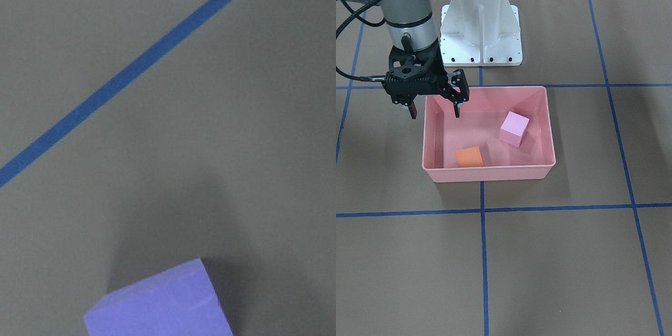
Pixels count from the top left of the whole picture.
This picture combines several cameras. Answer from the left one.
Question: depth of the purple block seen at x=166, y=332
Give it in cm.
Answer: Its depth is about 19.0 cm.

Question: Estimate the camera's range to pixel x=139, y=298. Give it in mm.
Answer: The depth is 192 mm.

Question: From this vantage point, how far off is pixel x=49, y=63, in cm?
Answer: It's roughly 27.2 cm from the lens.

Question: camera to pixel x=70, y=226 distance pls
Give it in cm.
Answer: It's about 26.0 cm away.

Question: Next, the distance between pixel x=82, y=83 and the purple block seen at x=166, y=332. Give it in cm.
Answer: Around 16.1 cm, point to point.

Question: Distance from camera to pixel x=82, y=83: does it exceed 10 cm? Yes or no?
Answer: yes

